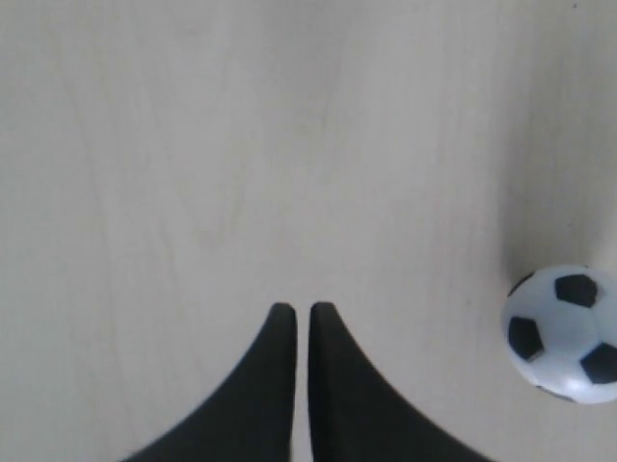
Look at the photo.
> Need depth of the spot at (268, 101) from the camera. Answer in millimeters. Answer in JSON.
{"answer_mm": 137}
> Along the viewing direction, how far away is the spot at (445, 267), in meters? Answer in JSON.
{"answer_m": 0.144}
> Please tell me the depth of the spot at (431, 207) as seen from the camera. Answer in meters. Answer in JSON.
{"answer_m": 0.141}
